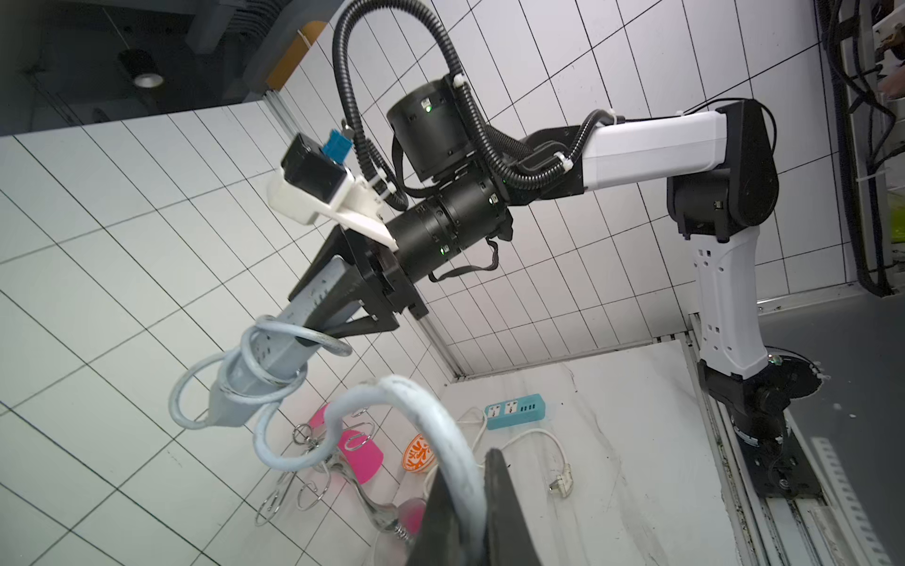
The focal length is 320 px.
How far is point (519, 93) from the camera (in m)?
0.614
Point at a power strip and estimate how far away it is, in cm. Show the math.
Pixel: (526, 409)
Endpoints: (487, 417), (545, 405)
Apparent size = sqrt((545 - 487)^2 + (417 - 405)^2) = 59 px
Real size ≈ 14.0 cm
Depth = focal length * real size / apparent size = 320 * 14.0 / 59 = 75.9 cm
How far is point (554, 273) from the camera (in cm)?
79.5
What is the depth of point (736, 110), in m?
0.334
